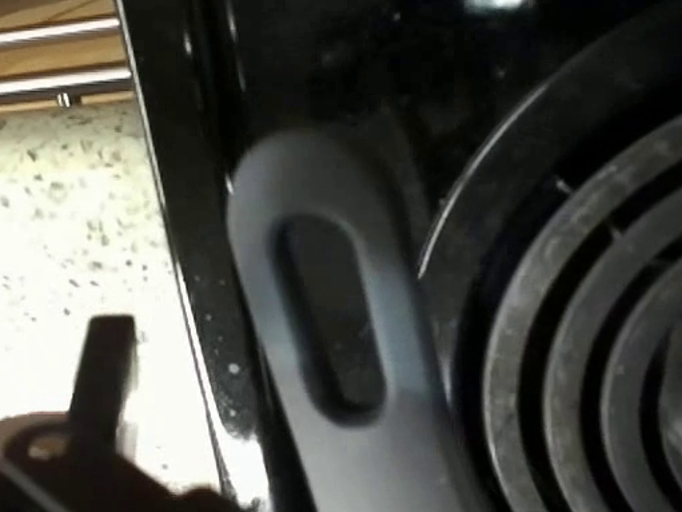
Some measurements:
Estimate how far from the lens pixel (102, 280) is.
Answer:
292 mm.
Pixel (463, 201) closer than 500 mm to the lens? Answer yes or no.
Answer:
Yes.
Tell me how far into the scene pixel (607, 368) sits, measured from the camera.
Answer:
210 mm.
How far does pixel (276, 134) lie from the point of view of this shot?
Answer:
209 mm.
